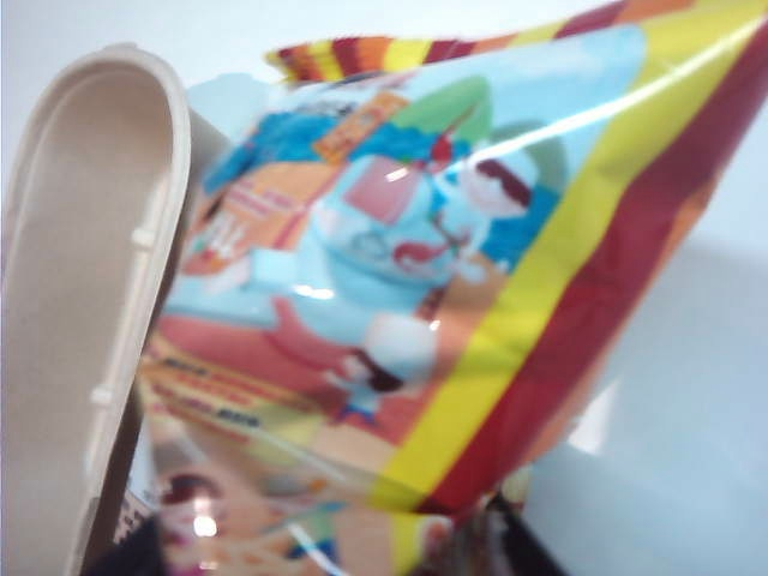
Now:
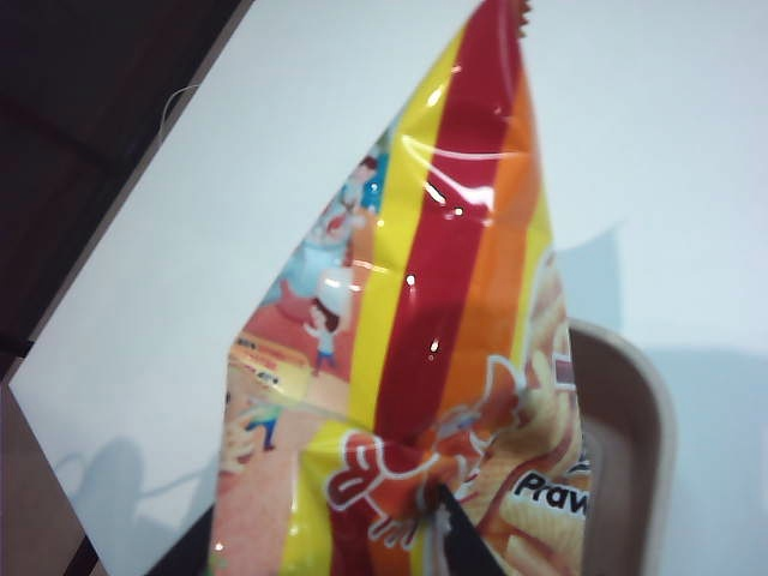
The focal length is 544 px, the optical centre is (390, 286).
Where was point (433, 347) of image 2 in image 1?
moved
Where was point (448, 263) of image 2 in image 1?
moved
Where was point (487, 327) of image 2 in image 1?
moved
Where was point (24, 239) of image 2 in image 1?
out of view
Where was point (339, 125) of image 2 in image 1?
out of view
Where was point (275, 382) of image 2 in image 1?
moved
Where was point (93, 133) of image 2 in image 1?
out of view
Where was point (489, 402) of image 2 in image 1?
moved
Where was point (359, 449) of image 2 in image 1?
moved
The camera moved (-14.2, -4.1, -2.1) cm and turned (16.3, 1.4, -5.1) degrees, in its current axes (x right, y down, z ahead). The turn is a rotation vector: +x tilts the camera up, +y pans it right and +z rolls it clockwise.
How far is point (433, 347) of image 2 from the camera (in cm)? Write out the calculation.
In image 1: it moved, so can't triangulate
Depth ≈ 8.2 cm
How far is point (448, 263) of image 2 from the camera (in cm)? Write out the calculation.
In image 1: it moved, so can't triangulate
Depth ≈ 8.2 cm
